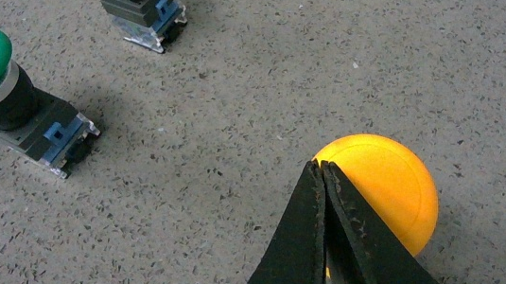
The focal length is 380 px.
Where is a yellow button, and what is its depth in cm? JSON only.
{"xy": [388, 174], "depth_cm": 10.8}
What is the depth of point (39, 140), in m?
0.169
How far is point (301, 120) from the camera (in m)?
0.210
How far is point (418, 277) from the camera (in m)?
0.061
